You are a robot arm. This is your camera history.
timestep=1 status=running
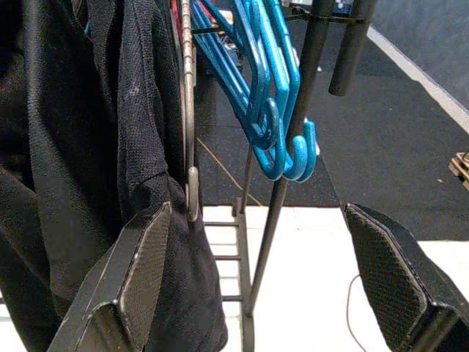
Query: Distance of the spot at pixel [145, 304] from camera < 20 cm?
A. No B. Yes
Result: B.
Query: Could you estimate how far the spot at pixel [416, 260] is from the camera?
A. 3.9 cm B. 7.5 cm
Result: B.
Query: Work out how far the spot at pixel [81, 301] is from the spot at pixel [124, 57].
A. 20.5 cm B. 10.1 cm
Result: B.
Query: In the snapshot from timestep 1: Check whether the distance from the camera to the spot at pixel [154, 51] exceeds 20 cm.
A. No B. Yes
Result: A.
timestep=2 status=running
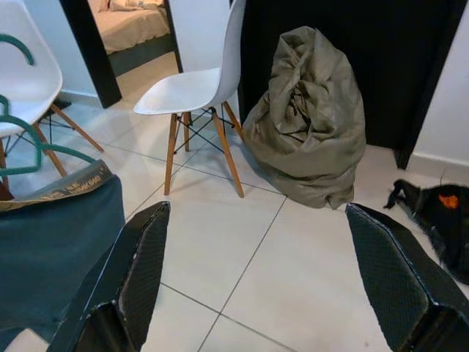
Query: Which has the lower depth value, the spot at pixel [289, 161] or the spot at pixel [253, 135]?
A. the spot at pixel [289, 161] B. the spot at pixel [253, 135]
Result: A.
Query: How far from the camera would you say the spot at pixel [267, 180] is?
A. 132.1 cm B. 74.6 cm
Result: A.
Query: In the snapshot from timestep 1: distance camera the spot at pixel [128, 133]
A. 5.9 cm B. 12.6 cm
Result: B.
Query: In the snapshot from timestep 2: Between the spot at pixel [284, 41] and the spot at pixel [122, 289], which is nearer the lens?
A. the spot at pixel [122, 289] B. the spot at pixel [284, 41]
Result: A.
